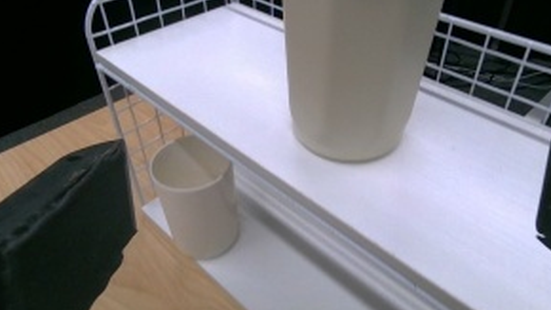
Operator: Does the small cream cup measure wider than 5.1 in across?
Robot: no
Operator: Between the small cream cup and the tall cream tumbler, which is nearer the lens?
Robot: tall cream tumbler
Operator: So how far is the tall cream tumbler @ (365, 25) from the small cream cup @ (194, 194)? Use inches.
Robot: 8.5
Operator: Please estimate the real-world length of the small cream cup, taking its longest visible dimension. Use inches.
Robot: 4.5
